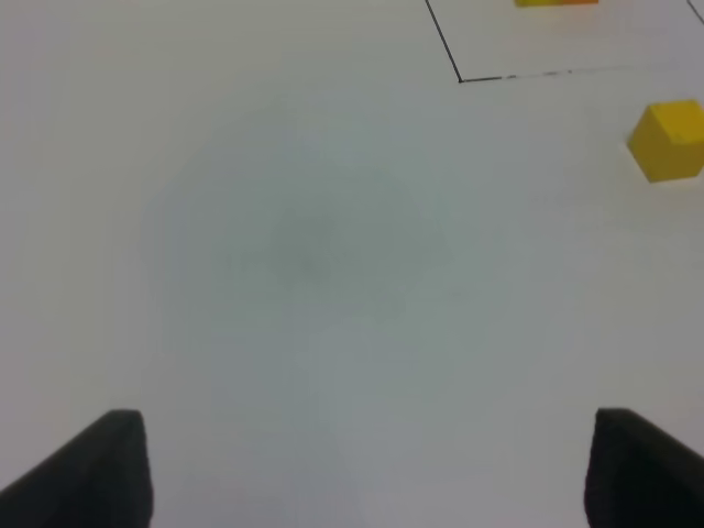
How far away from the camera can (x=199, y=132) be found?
0.47 meters

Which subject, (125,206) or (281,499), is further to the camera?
(125,206)

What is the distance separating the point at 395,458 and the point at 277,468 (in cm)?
6.0

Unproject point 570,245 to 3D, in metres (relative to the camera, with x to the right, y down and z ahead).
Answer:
(0.137, -0.009, 0.420)

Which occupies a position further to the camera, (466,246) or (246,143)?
(246,143)

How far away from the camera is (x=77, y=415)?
1.147ft

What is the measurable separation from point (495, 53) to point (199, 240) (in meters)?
0.28

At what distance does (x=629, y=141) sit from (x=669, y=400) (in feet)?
0.64

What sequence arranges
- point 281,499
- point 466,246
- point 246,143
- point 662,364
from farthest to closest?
point 246,143
point 466,246
point 662,364
point 281,499

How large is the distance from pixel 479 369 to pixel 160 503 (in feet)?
0.59

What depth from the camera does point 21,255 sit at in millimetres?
410

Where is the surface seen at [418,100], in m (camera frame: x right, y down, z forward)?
(0.050, -0.117, 0.493)

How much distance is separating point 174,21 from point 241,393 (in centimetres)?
32.9

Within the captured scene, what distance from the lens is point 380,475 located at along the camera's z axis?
33.6 centimetres

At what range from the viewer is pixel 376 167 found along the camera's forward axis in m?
0.46

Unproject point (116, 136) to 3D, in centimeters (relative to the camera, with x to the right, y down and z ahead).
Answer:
(-16.3, -8.6, 46.8)

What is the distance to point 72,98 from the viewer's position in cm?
48.9

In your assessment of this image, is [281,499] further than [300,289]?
No

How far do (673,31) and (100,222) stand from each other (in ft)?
1.52

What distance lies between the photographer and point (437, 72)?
20.13 inches

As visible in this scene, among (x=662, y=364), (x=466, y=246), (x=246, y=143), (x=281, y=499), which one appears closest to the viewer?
(x=281, y=499)

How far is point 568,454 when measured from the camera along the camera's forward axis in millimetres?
345

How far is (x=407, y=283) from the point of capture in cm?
40.2
